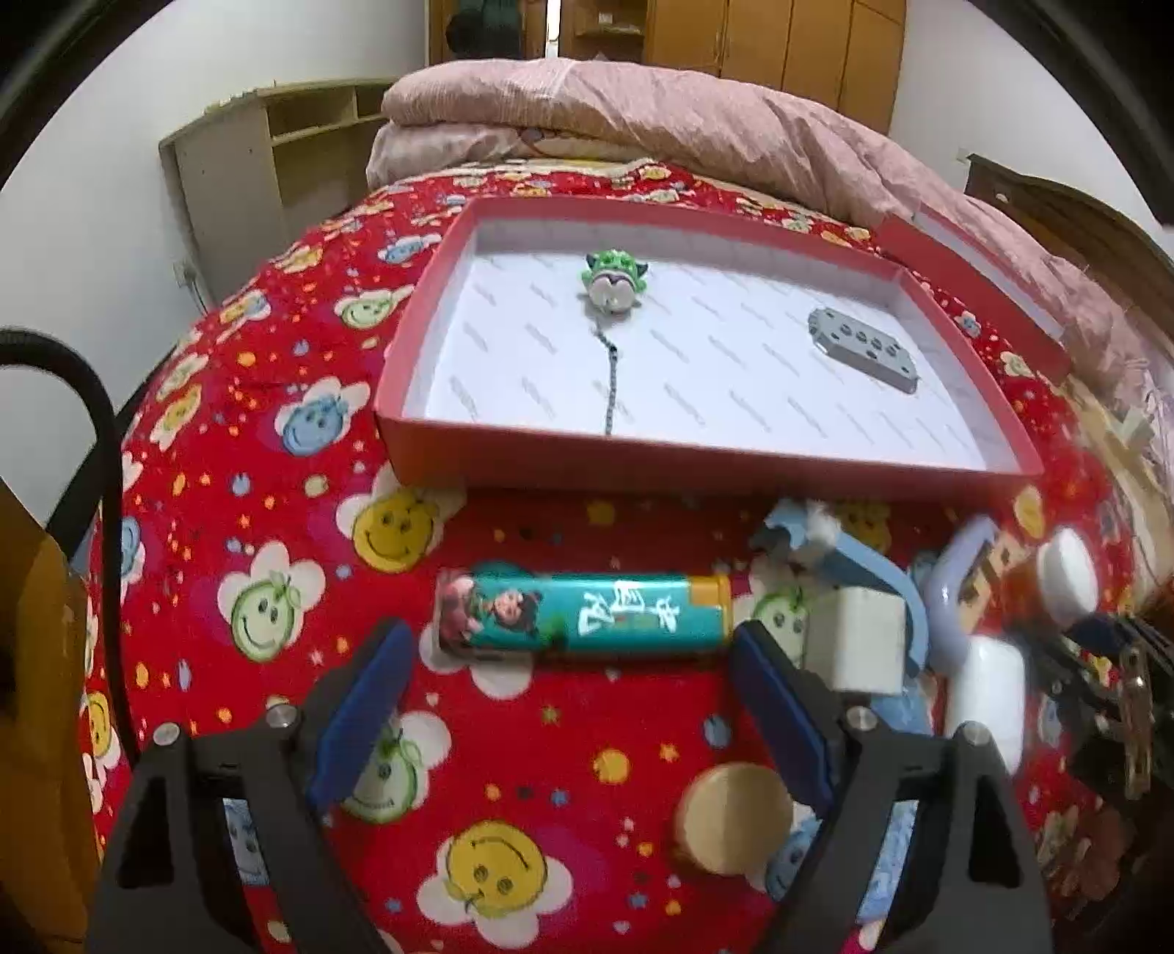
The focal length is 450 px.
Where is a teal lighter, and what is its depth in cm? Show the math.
Position in the image: (486, 614)
Endpoints: (583, 574), (583, 653)
Apparent size = 653 - 574 = 79 px
Real size: about 2.0 cm
Distance = focal length * real size / apparent size = 450 * 2.0 / 79 = 11.4 cm
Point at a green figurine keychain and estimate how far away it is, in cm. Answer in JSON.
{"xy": [613, 279], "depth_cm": 17.7}
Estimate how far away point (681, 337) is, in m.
0.182
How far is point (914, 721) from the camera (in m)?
0.092
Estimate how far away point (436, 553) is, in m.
0.128
